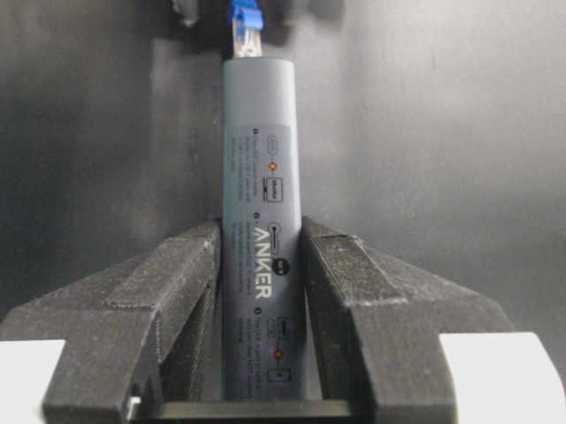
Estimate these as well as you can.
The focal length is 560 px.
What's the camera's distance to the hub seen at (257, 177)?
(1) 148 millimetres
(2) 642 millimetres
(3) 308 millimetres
(1) 148 millimetres
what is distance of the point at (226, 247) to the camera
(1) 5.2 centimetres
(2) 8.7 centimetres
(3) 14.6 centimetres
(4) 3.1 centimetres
(3) 14.6 centimetres
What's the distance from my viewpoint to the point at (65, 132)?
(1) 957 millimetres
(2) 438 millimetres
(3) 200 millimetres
(3) 200 millimetres
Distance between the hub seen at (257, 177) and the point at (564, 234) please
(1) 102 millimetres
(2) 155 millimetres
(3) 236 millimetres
(2) 155 millimetres
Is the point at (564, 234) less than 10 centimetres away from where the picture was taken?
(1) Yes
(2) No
(2) No
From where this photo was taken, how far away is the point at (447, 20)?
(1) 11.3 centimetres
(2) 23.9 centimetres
(2) 23.9 centimetres
